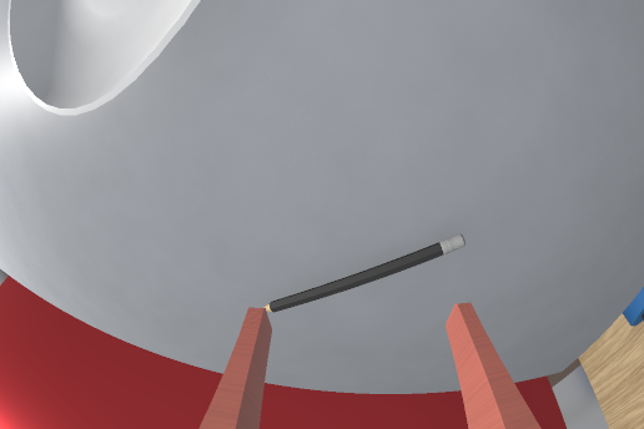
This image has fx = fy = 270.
The side of the gripper that the point at (306, 21) is on is the left.
Horizontally, the point at (489, 8) is offset from the gripper to the right.
From the hand's current position, the point at (403, 226) is to the right.
Distance from the claw tips to the pencil at pixel (370, 274) is estimated at 3.6 cm.
Ignoring sideways offset, the point at (403, 226) is ahead of the fingertips along the gripper's pointing direction by 4.1 cm.
